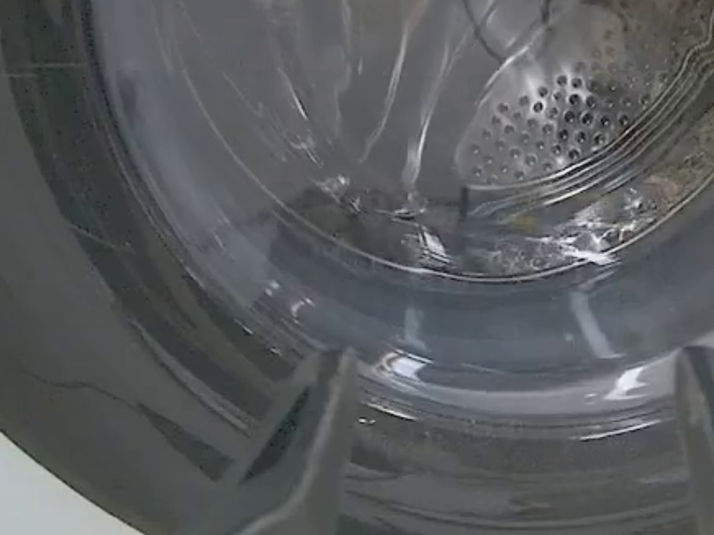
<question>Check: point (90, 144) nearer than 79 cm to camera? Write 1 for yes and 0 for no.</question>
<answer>1</answer>
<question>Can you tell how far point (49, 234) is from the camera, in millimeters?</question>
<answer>about 324 mm</answer>
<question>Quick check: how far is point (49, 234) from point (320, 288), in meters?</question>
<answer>about 0.111 m</answer>
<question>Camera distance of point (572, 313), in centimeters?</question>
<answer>about 38.1 cm</answer>
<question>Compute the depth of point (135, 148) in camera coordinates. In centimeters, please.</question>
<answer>about 33.9 cm</answer>
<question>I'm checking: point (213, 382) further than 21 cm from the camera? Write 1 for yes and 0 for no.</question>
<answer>1</answer>
